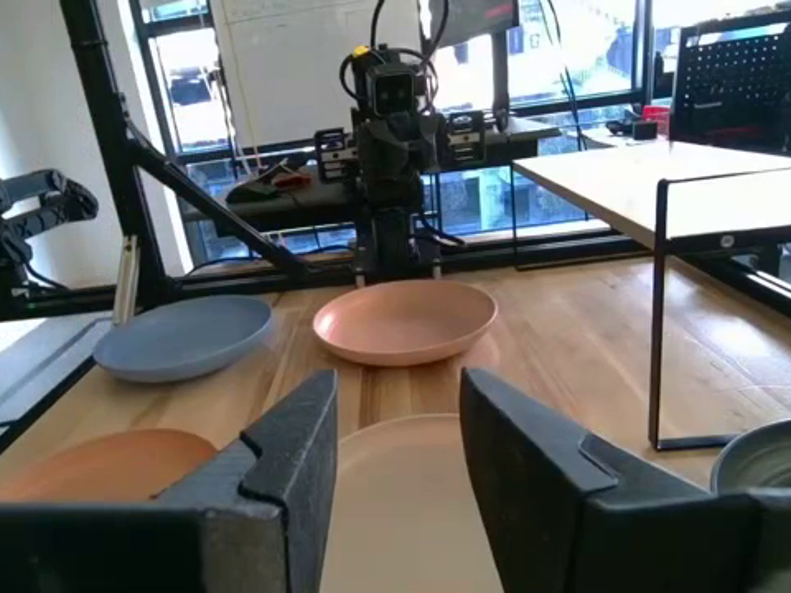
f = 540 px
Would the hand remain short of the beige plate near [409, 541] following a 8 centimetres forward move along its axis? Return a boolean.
True
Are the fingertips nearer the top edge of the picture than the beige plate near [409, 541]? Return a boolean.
True.
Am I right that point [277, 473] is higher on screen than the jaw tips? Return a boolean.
False.
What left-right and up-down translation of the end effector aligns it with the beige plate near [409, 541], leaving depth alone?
2.4 centimetres to the right and 19.1 centimetres down.
